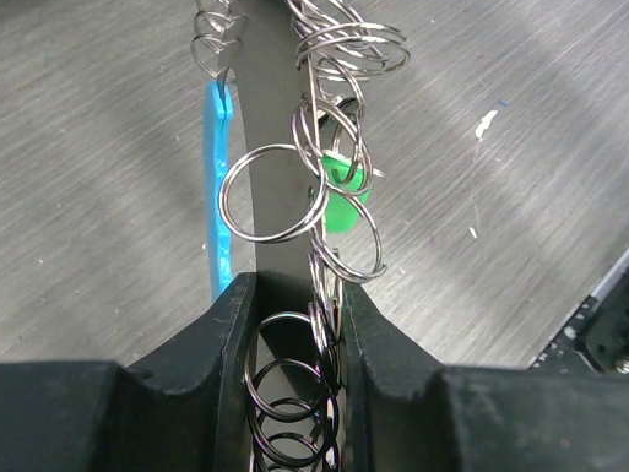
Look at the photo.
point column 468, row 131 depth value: 37.2 centimetres.
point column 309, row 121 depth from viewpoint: 12.1 centimetres.
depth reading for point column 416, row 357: 8.5 centimetres.
